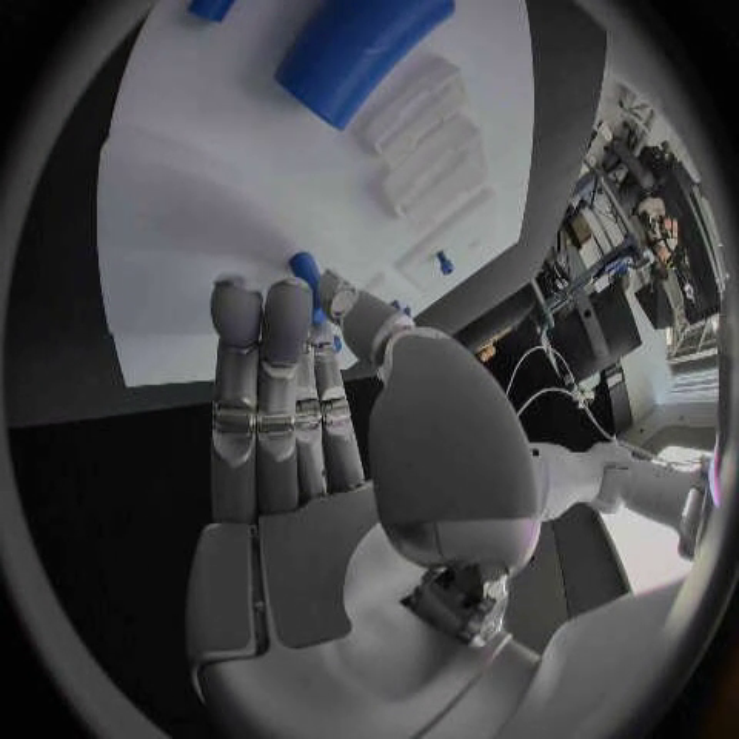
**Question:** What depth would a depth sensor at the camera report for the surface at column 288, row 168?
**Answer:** Its depth is about 81 mm.

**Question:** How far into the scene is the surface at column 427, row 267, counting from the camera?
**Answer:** 219 mm or so.

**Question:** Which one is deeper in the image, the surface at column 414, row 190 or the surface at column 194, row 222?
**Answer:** The surface at column 414, row 190 is further away.

